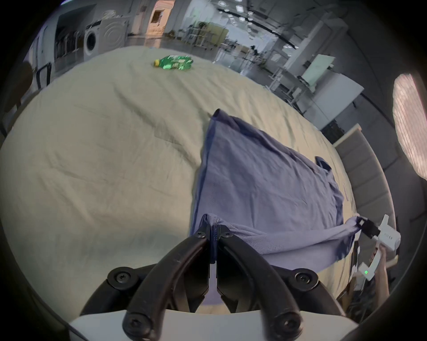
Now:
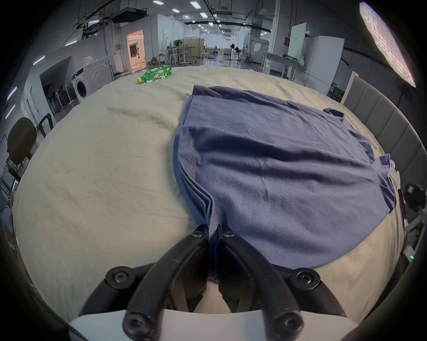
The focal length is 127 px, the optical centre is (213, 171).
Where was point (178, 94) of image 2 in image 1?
[197, 108]
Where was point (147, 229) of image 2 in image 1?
hidden
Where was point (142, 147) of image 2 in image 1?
[163, 179]
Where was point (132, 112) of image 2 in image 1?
[147, 116]
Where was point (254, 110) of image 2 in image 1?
[263, 158]
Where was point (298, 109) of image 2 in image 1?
[296, 160]
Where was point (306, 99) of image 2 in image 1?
[305, 141]
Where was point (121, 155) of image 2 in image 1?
[140, 183]
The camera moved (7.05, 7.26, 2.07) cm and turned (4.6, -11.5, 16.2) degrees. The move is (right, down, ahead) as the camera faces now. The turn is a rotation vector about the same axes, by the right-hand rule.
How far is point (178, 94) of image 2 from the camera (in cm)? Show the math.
In image 1: (197, 108)
Lens distortion: too large to triangulate
Depth by eye ≈ 26.8 cm
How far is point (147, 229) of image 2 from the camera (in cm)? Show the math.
In image 1: hidden, so can't triangulate
Depth by eye ≈ 9.6 cm
